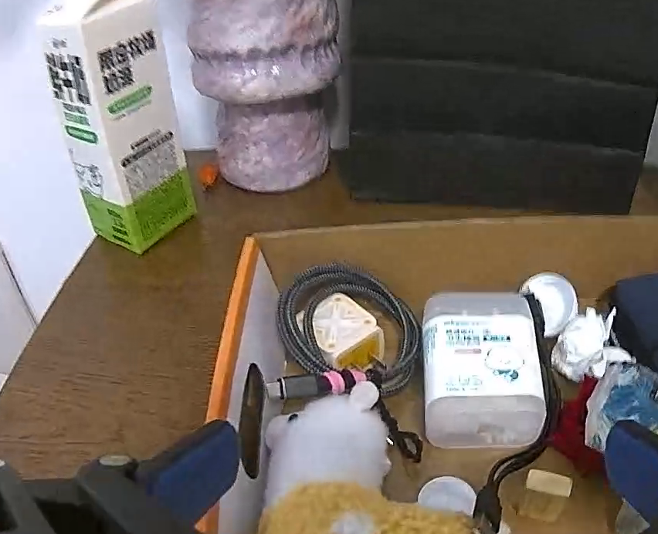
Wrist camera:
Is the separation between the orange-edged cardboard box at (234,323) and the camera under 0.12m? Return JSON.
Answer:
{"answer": false}
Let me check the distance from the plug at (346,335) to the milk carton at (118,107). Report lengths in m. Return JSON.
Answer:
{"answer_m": 0.236}
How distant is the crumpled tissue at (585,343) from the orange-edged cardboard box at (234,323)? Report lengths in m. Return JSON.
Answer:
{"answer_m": 0.201}
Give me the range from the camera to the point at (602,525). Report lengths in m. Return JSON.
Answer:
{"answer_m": 0.250}
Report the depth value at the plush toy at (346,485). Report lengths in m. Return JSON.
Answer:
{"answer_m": 0.232}
